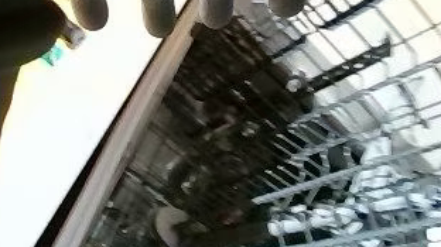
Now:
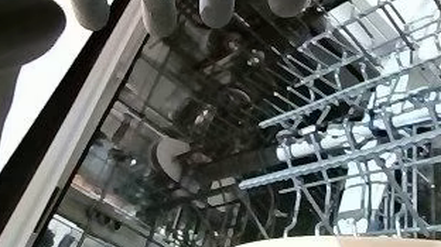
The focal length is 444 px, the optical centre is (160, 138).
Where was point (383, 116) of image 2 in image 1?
[366, 201]
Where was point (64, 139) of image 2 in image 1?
[78, 217]
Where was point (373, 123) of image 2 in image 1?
[357, 206]
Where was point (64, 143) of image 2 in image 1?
[78, 221]
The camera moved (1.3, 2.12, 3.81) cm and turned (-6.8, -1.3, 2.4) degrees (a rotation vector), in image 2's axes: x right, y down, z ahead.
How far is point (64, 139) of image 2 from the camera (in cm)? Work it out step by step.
Match in image 1: (78, 217)
Lens distortion: small
Corrected for the turn = (78, 217) rotated by (6.8, 1.3, -2.4) degrees = (92, 166)
Parallax in x = 92 - 64 = 28 px
Pixels from centre = 92 - 160 = -68 px
Depth = (focal length * move right - pixels from centre * move ahead) / parallax = (444 * 1.3 - (-68) * 3.81) / 28 = (577.2 - (-259.08)) / 28 = 836.28 / 28 = 29.9 cm
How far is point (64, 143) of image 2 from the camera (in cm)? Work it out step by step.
Match in image 1: (78, 221)
Lens distortion: small
Corrected for the turn = (78, 221) rotated by (6.8, 1.3, -2.4) degrees = (92, 170)
Parallax in x = 92 - 64 = 28 px
Pixels from centre = 92 - 160 = -68 px
Depth = (focal length * move right - pixels from centre * move ahead) / parallax = (444 * 1.3 - (-68) * 3.81) / 28 = (577.2 - (-259.08)) / 28 = 836.28 / 28 = 29.9 cm
